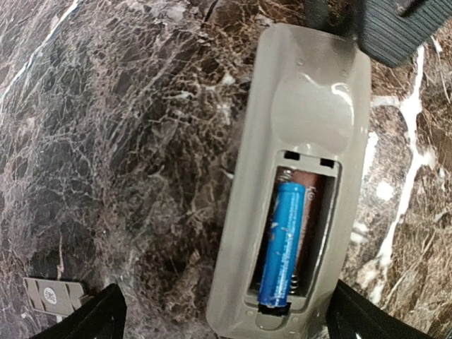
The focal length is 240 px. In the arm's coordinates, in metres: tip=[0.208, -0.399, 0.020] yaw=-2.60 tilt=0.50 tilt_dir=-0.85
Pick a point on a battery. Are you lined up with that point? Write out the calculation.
Battery: at (287, 215)
Spot straight below the gripper: (225, 299)
Gap right in the image ~ 0.023 m
Gap up in the image ~ 0.038 m
Image right, in the arm's axes = (cos(yaw), sin(yaw)) = (cos(-2.60), sin(-2.60)) = (-0.857, -0.516)
Image up, in the arm's axes = (-sin(yaw), cos(yaw)) = (0.516, -0.857)
Move = gap right * image right + gap up * image up = 0.023 * (-0.857, -0.516) + 0.038 * (0.516, -0.857) = (0.000, -0.044) m
Target = tip + move = (0.208, -0.399) + (0.000, -0.044) = (0.208, -0.443) m
Distance to move = sqrt(0.000**2 + (-0.044)**2) = 0.044 m
Lined up (within 0.02 m)? 0.044 >= 0.02, so no
